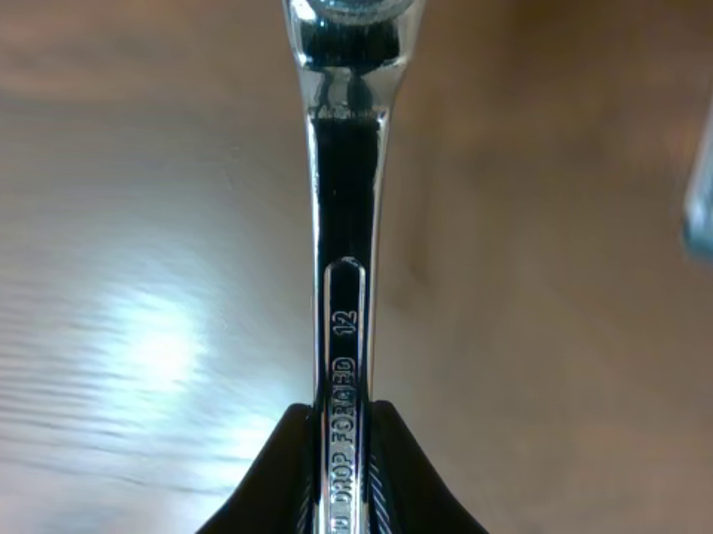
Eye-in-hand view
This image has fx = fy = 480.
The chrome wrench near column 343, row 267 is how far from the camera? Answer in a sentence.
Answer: In this image, the depth of the chrome wrench near column 343, row 267 is roughly 3.0 in.
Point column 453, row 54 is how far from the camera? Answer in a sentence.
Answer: In this image, the depth of point column 453, row 54 is roughly 6.3 in.
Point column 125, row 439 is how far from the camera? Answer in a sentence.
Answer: In this image, the depth of point column 125, row 439 is roughly 8.0 in.
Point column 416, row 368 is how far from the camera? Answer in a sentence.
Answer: In this image, the depth of point column 416, row 368 is roughly 7.6 in.
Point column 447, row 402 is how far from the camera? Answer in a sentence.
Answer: In this image, the depth of point column 447, row 402 is roughly 7.7 in.
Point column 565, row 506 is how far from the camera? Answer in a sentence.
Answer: In this image, the depth of point column 565, row 506 is roughly 8.3 in.
